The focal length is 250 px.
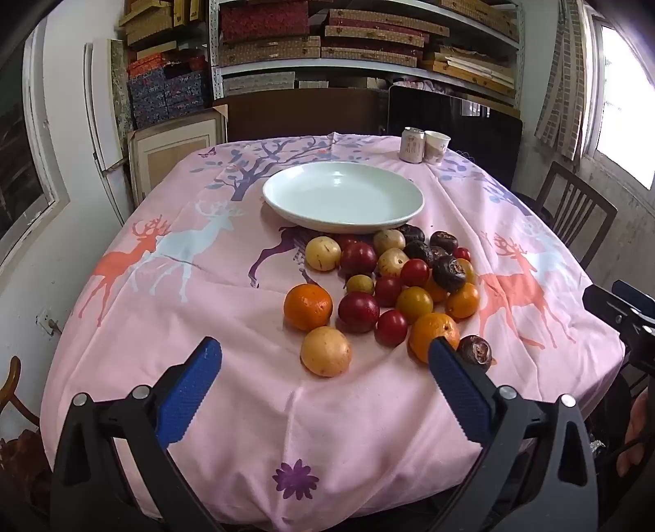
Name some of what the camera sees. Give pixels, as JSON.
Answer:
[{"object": "shallow white glazed ceramic plate", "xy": [287, 204]}]

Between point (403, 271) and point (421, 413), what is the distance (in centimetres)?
13.9

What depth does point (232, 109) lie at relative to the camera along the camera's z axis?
1077 millimetres

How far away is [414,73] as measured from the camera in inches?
40.54

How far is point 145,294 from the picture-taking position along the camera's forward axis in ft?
0.82

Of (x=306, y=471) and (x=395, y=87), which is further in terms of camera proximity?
(x=395, y=87)

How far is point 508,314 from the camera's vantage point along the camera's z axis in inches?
9.37

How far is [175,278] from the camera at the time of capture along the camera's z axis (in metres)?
0.28

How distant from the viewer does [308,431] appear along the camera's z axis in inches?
5.92

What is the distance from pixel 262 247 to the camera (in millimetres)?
330

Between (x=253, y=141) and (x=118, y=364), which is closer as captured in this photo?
(x=118, y=364)

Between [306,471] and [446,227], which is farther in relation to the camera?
[446,227]

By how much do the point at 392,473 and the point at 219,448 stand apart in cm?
12.7

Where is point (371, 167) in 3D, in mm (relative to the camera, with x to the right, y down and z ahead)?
(94, -204, 467)

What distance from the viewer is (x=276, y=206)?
32.1 centimetres

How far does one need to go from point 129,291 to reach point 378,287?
1.001ft

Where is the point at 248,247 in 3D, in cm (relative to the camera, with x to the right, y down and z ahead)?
(-10.2, -3.0, 33.0)

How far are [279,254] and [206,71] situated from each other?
139.8 cm
